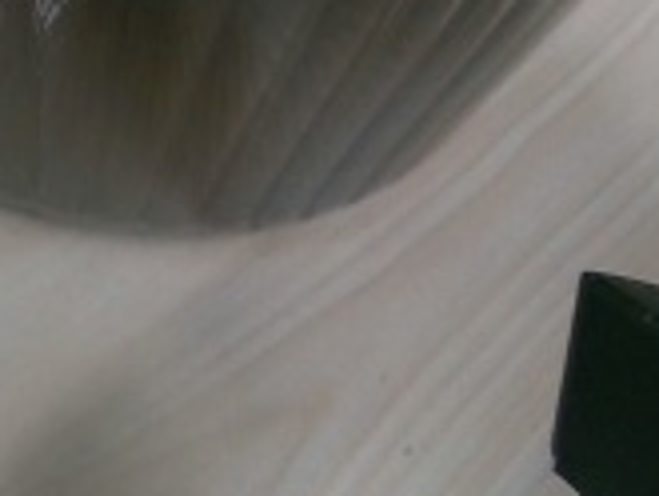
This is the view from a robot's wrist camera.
Out of the point at (485, 382) and the point at (213, 30), the one further from the camera is the point at (485, 382).
The depth of the point at (89, 194) is 14.8 cm.
From the viewpoint of this photo, the point at (109, 194) is 14.8 cm away.
In camera coordinates, the point at (229, 258) has a depth of 16.9 cm.
The point at (341, 322) has a depth from the camera of 17.1 cm.
